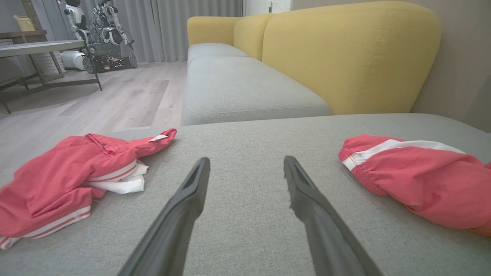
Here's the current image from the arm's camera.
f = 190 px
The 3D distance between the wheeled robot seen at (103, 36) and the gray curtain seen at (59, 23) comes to 91.5 centimetres.
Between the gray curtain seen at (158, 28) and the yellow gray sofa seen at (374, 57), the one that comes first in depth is the yellow gray sofa.
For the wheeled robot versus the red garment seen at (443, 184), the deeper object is the wheeled robot.
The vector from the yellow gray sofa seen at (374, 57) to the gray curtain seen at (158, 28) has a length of 357.9 centimetres.
